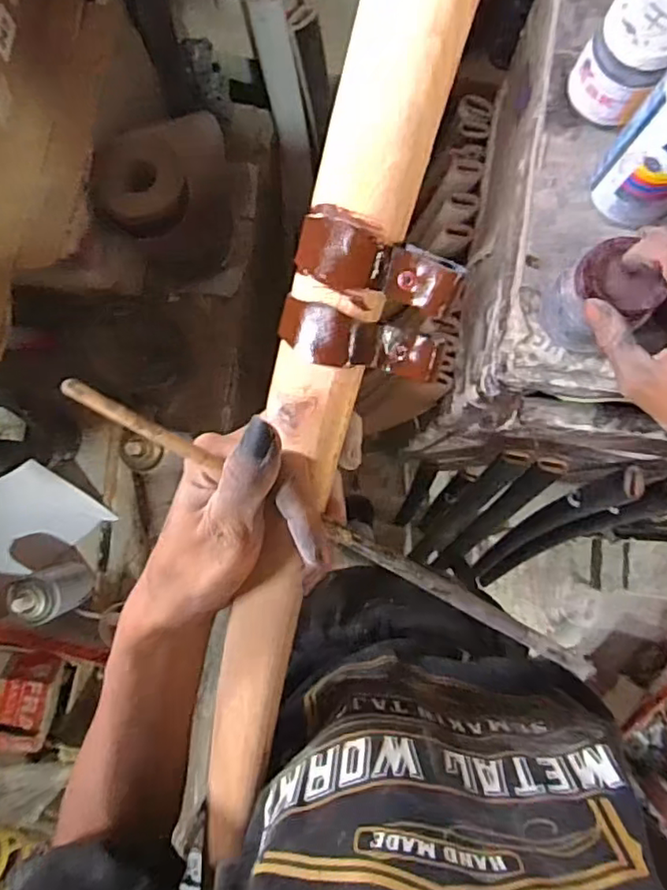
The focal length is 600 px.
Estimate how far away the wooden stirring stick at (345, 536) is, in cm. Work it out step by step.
Edge pixels: (61, 392), (587, 680)
True size: about 27.4 cm
Apparent size = sqrt((587 - 61)^2 + (680 - 392)^2) = 600 px
Distance from the camera = focal length * true size / apparent size = 600 * 27.4 / 600 = 27.4 cm
